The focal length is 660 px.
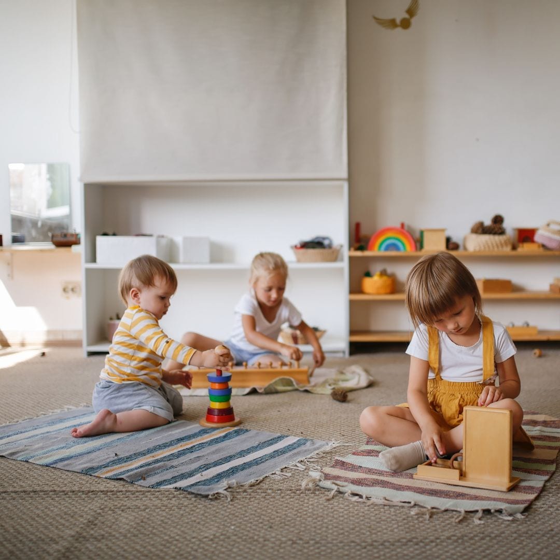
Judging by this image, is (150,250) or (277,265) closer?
(277,265)

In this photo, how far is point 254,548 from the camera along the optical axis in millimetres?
1019

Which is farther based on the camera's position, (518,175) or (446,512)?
(518,175)

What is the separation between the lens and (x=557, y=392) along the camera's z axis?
2201 mm

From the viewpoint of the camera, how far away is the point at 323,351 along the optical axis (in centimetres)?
313

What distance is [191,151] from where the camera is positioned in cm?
304

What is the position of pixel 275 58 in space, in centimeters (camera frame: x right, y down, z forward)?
(-2, -101, 301)

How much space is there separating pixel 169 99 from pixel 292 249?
918mm

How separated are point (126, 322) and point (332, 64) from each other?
176 centimetres

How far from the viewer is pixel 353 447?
154 centimetres

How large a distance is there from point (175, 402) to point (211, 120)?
1.58 metres

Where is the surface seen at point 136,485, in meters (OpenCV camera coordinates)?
(-0.28, 0.41, 1.29)

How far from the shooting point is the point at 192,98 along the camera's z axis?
9.96 feet

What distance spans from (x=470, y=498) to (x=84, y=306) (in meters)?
2.33

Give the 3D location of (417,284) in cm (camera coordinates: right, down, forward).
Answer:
(29, 1, 138)

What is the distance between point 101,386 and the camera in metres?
1.80

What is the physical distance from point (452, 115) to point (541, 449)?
222 cm

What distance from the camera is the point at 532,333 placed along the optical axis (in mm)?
3127

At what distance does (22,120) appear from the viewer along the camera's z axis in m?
3.42

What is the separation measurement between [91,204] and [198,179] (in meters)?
0.58

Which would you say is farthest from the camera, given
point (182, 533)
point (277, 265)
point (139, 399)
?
point (277, 265)

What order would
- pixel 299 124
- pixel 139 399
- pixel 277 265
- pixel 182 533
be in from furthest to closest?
pixel 299 124
pixel 277 265
pixel 139 399
pixel 182 533

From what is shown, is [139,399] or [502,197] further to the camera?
[502,197]
